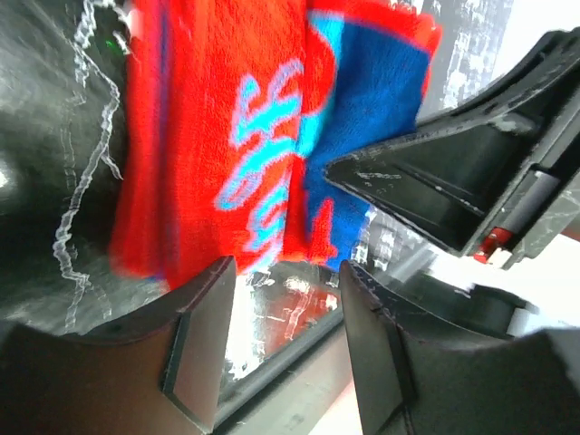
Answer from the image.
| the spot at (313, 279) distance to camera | 0.271 meters |
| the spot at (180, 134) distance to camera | 0.126 meters |
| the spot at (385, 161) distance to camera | 0.170 meters |
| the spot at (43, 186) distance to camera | 0.109 meters |
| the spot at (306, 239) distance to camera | 0.196 meters |
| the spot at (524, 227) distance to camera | 0.156 meters |
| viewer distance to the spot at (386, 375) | 0.074 meters |
